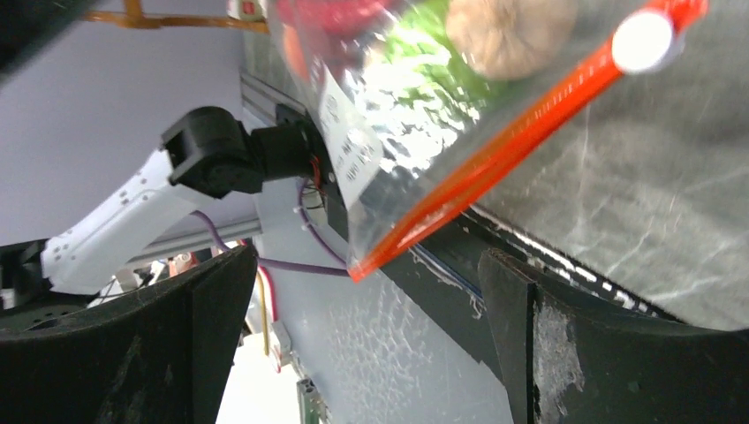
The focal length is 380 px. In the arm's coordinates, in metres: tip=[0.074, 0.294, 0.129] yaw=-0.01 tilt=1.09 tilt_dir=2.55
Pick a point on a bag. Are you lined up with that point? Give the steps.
Bag: pixel (443, 81)
Spot straight below the gripper: (559, 202)
Gap right in the image ~ -0.023 m
Gap up in the image ~ 0.064 m
Image right, in the arm's axes = (cos(yaw), sin(yaw)) = (cos(-0.01), sin(-0.01)) = (1.000, -0.010)
Image up, in the arm's axes = (-sin(yaw), cos(yaw)) = (0.010, 1.000)
Move = gap right * image right + gap up * image up = -0.023 * (1.000, -0.010) + 0.064 * (0.010, 1.000) = (-0.022, 0.064) m
Target = tip + move = (0.074, 0.294) + (-0.022, 0.064) = (0.052, 0.358) m
Length of the move = sqrt((-0.022)**2 + 0.064**2) = 0.068 m
Lined up (within 0.02 m)? 0.068 >= 0.02, so no
